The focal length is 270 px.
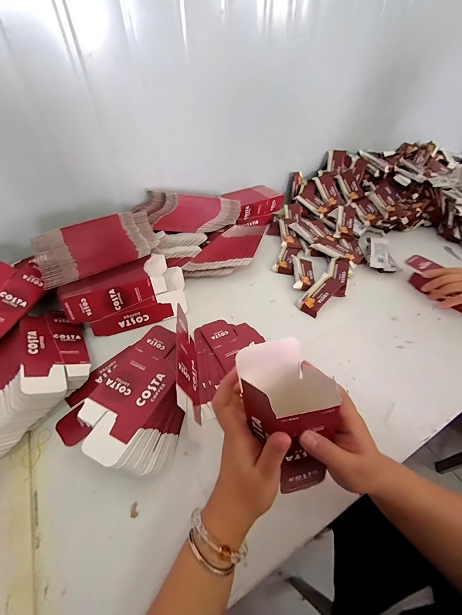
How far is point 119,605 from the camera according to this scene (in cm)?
29.0

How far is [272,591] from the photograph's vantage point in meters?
0.81

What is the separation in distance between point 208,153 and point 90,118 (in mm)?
331

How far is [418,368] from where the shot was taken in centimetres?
48.3

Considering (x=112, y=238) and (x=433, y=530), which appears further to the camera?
(x=112, y=238)

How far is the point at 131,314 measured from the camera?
1.762ft

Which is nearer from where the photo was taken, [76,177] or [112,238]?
[112,238]

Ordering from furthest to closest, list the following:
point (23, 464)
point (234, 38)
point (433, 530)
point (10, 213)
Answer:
point (234, 38)
point (10, 213)
point (23, 464)
point (433, 530)

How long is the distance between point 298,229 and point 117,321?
1.746 ft

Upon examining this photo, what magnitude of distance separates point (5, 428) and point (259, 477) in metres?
0.36

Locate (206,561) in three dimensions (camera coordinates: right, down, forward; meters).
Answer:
(-0.023, 0.233, 0.245)

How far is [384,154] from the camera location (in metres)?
0.96

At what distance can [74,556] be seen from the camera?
12.41 inches

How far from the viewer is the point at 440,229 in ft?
2.82

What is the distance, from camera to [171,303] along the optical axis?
55.2 centimetres

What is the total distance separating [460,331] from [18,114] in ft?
3.12

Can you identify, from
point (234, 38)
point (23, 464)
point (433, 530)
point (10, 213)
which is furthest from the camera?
point (234, 38)

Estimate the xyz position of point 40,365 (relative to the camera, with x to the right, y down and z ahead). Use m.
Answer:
(-0.300, 0.092, 0.421)

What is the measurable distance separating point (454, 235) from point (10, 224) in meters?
1.20

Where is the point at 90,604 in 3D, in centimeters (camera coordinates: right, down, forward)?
(-15.0, 31.9, 28.8)

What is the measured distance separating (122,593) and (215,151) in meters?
0.94

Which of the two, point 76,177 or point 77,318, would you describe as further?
point 76,177

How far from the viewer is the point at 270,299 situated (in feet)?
1.95
